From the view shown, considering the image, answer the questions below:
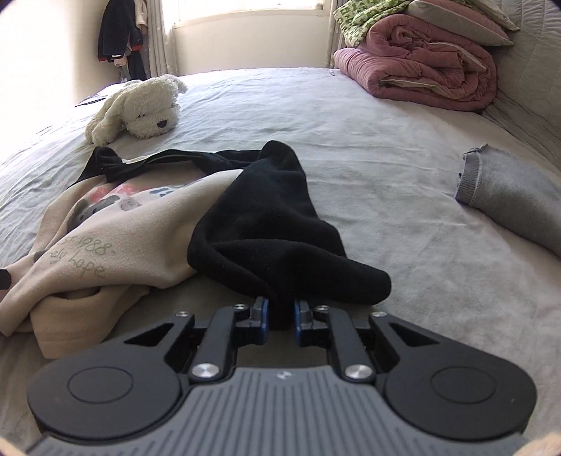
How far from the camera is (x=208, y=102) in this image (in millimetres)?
606

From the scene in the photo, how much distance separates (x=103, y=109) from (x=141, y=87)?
19.2 cm

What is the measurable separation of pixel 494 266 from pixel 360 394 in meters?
0.233

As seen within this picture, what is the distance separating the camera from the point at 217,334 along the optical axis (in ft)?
0.247

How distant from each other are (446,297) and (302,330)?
0.143 meters

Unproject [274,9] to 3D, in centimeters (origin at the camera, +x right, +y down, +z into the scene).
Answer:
(-6.4, -191.4, 162.8)

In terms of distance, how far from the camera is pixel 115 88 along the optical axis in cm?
116.3

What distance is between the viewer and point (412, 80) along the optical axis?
2.041 ft

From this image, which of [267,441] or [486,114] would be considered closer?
[267,441]

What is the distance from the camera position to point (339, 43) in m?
1.665

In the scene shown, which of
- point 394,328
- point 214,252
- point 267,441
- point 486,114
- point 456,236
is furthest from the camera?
point 486,114

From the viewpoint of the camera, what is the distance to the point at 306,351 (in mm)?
144

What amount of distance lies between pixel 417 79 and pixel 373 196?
2.113 ft

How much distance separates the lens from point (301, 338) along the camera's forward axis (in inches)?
3.57

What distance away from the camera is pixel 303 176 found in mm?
250

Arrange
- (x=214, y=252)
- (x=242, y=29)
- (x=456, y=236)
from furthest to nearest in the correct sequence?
(x=242, y=29), (x=456, y=236), (x=214, y=252)

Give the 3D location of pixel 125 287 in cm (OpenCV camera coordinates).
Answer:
(-10.5, 3.7, 15.0)

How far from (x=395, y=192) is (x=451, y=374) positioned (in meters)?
0.258

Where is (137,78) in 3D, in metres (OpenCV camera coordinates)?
(-1.398, -1.490, 1.907)

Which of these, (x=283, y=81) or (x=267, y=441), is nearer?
(x=267, y=441)

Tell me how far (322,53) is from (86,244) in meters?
2.356

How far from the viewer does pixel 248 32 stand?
5.834ft

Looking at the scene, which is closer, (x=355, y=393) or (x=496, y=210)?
(x=355, y=393)
